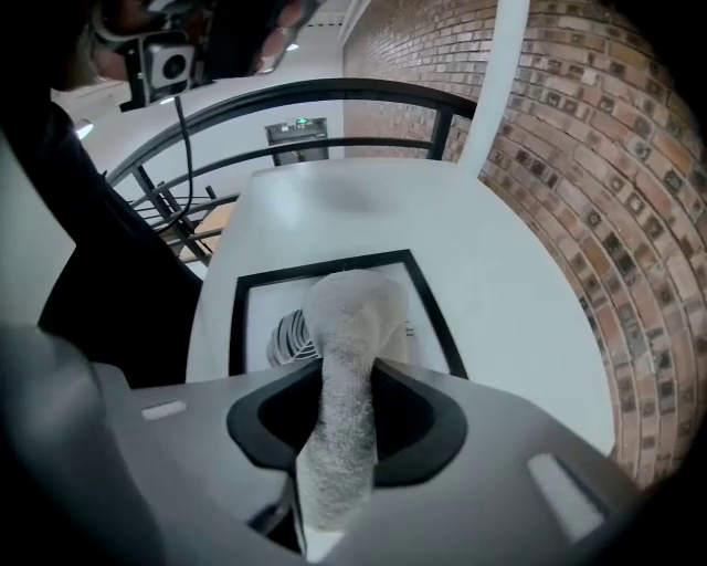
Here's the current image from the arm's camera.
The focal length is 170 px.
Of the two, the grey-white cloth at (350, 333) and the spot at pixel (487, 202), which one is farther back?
the spot at pixel (487, 202)
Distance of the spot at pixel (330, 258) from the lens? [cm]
about 19.3cm
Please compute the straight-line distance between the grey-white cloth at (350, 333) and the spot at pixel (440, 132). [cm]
about 85.3cm
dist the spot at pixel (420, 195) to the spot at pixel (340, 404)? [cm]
about 33.0cm
